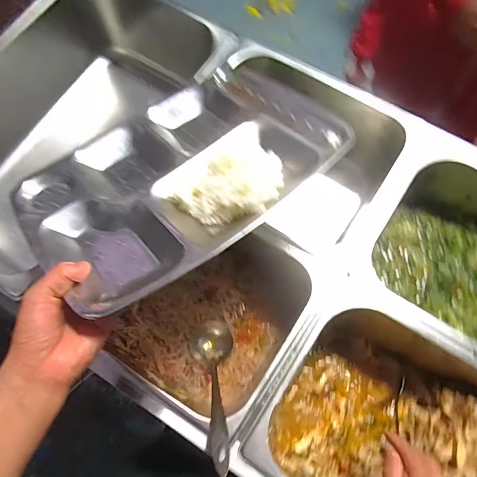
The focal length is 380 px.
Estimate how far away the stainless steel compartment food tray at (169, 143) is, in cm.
42.4
